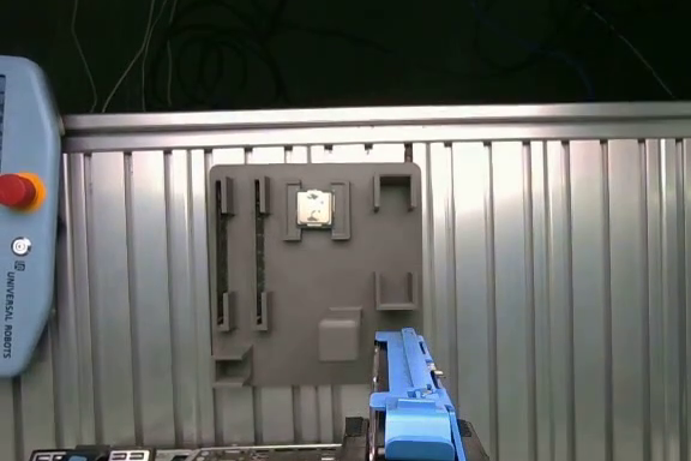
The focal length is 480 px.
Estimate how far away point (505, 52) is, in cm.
132.4
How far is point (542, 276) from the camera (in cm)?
48.4
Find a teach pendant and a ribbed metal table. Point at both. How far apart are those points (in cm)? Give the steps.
Teach pendant: at (25, 214), depth: about 43.2 cm
Ribbed metal table: at (576, 275), depth: about 48.5 cm
Difference in the image plane: about 53.0 cm
Depth difference = 48.5 - 43.2 = 5.3 cm
Total distance = sqrt(difference in the image plane^2 + depth difference^2) = sqrt(53.0^2 + 5.3^2) = 53.3 cm
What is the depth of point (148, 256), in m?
0.472
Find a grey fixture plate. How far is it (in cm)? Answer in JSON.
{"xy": [316, 277], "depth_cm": 46.6}
